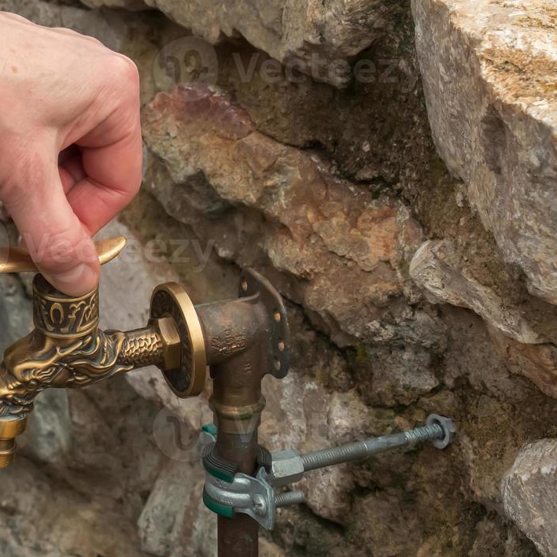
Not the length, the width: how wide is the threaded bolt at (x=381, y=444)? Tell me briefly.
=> Maybe 0.7 cm.
